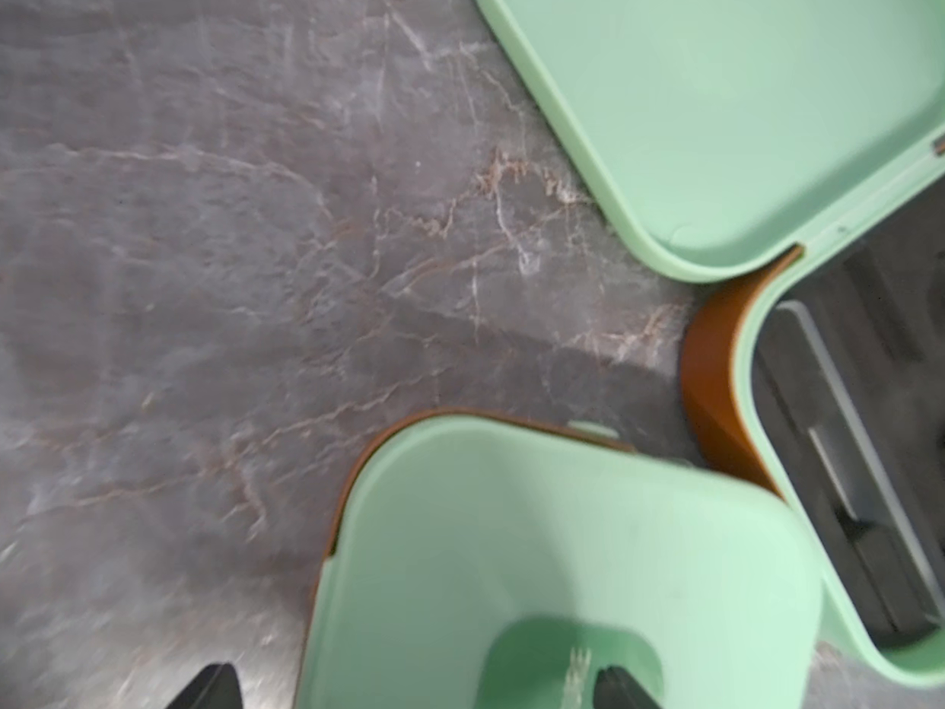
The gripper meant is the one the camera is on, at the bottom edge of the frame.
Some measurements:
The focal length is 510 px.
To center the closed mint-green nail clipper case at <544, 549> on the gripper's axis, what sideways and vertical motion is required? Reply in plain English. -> That's 2.7 cm to the right and 1.9 cm up.
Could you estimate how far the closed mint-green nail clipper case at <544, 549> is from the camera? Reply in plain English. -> About 10.1 cm.
